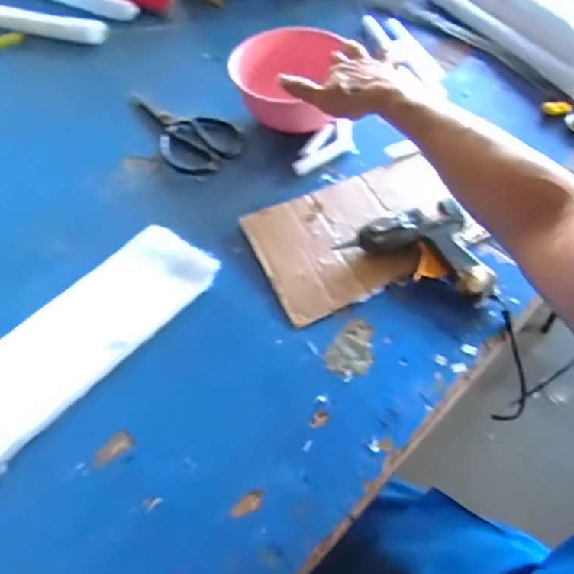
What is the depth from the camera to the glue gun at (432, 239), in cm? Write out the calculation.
Opposite edges: (358, 229), (496, 284)
True size parallel to the image plane ≈ 14.9 cm
Apparent size = √((496 − 358)² + (284 − 229)²) = 149 px
Focal length ≈ 530 px
Depth = focal length × true size ÷ apparent size = 530 × 14.9 ÷ 149 = 53.0 cm
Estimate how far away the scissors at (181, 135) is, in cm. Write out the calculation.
Opposite edges: (134, 106), (243, 136)
True size parallel to the image plane ≈ 14.0 cm
Apparent size = √((243 − 134)² + (136 − 106)²) = 113 px
Depth = focal length × true size ÷ apparent size = 530 × 14.0 ÷ 113 = 65.7 cm
